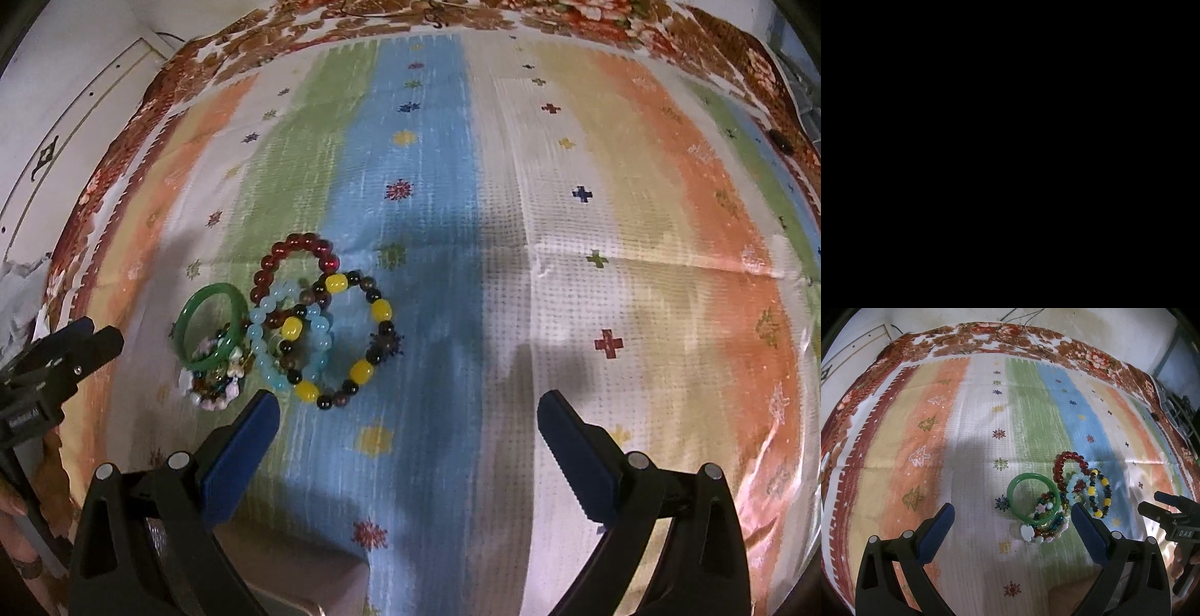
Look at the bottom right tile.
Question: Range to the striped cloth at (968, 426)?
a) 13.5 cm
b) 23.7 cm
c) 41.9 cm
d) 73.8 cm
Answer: b) 23.7 cm

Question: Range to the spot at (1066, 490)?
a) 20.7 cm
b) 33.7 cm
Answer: a) 20.7 cm

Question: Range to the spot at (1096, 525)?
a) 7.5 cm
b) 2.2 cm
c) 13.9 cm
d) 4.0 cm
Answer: a) 7.5 cm

